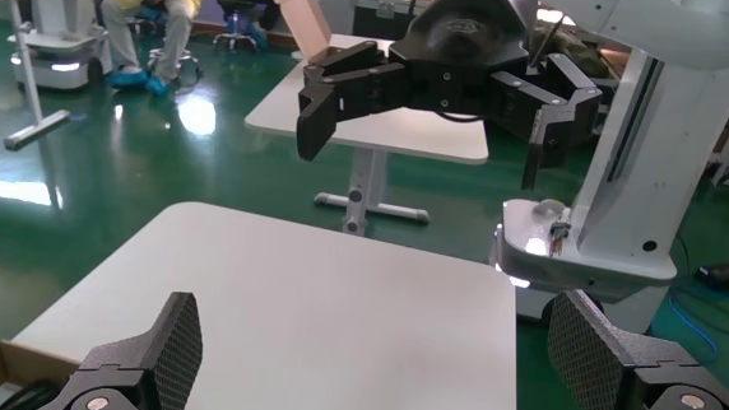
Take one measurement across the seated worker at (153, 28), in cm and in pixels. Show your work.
Actual size ~ 58.2 cm
Edge pixels: (105, 28), (190, 28)
Size in the image = 190 - 105 = 85 px
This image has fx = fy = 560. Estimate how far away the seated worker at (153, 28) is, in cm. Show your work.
Distance = focal length * actual size / size in the image = 560 * 58.2 / 85 = 383.4 cm
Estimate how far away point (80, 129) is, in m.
3.236
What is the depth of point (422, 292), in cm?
80.8
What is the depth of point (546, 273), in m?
1.896
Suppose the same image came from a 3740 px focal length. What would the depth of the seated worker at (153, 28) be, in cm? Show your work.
Distance = focal length * actual size / size in the image = 3740 * 58.2 / 85 = 2560.8 cm
